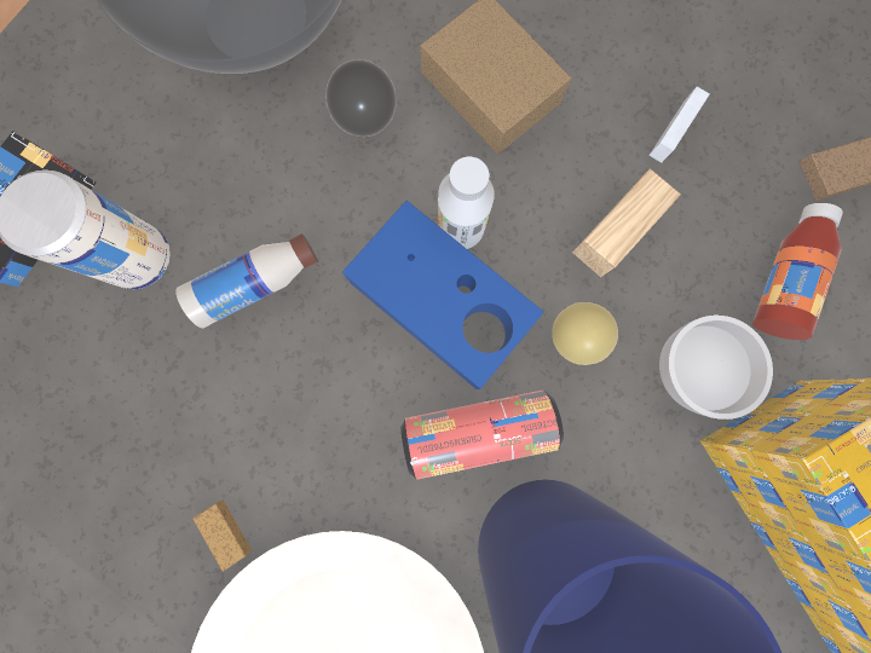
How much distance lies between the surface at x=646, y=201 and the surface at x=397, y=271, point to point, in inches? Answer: ~9.3 inches
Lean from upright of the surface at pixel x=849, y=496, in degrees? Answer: ~90 deg
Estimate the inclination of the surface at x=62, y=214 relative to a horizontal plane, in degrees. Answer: ~0 deg
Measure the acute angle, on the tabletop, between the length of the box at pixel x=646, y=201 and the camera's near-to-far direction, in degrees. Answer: ~42 deg
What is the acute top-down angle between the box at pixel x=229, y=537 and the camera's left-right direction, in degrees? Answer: ~57 deg
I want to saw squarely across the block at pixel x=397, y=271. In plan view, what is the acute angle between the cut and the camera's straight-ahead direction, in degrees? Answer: ~40 deg
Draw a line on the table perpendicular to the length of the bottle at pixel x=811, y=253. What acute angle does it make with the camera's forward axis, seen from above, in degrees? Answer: ~66 deg
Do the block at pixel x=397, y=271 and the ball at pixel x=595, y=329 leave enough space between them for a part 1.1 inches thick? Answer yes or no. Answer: No
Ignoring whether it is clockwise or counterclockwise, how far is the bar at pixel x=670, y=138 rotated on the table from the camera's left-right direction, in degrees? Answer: ~56 deg
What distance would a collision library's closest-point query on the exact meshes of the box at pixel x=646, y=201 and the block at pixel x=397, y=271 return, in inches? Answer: ~3.0 inches
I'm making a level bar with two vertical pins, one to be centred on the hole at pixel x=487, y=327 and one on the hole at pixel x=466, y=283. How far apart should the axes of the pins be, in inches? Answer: ~1.7 inches
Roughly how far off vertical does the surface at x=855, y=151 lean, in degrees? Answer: ~90 deg
